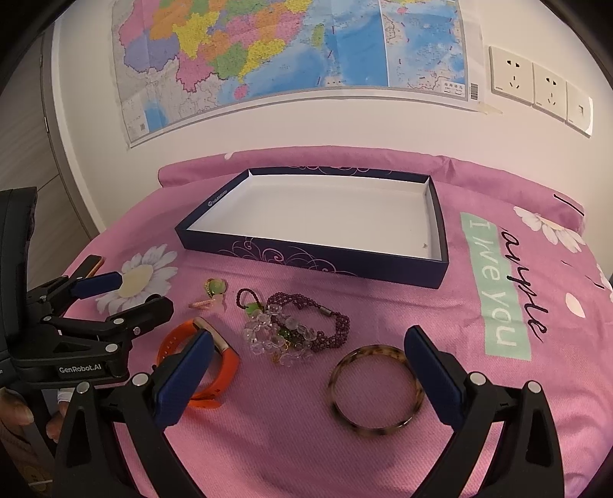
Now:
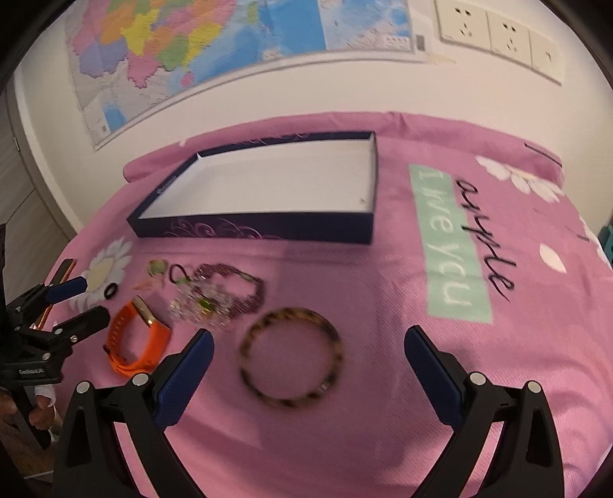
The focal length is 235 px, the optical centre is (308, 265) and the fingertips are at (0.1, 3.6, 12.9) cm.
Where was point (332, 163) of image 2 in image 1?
[391, 203]
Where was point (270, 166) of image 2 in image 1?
[328, 196]
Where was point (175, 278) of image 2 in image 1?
[243, 303]
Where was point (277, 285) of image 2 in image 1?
[359, 322]
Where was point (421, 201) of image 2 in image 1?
[474, 250]
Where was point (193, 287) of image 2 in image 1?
[270, 315]
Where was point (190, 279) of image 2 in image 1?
[263, 306]
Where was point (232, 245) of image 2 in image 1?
[303, 275]
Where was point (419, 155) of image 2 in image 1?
[467, 203]
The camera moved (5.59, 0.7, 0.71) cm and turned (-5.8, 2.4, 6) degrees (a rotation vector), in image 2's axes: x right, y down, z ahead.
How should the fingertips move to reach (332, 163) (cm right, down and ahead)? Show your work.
In image 1: (391, 203)
Lens distortion: too large to triangulate
Depth by eye ≈ 27.6 cm
Right of the camera ≈ 3.1 cm
Down from the camera ≈ -12.8 cm
From the fingertips = (right, down, depth) − fingertips = (3.1, -12.8, 27.6) − (0.1, 3.6, 12.9) = (3.0, -16.4, 14.7) cm
Would the fingertips close on that exact spot? no
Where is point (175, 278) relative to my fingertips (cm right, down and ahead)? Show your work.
In image 1: (243, 303)
Lens distortion: too large to triangulate
Depth by eye ≈ 19.2 cm
Right of the camera ≈ -12.2 cm
Down from the camera ≈ 1.3 cm
From the fingertips = (right, down, depth) − fingertips = (-12.2, 1.3, 19.2) − (0.1, 3.6, 12.9) = (-12.3, -2.3, 6.3) cm
Would the fingertips close on that exact spot? no
